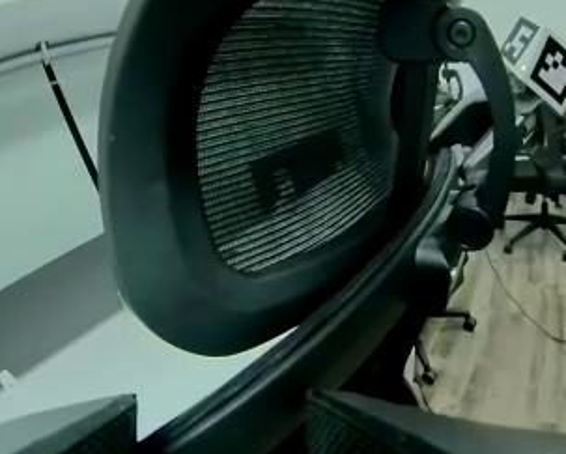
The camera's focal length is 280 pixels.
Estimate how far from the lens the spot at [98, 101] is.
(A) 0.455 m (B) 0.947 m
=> (B)
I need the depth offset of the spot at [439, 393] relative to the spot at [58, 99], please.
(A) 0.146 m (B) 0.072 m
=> (A)
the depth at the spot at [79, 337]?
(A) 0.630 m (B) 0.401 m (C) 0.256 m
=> (A)
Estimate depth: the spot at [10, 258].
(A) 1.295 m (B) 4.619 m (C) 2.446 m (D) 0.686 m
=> (D)
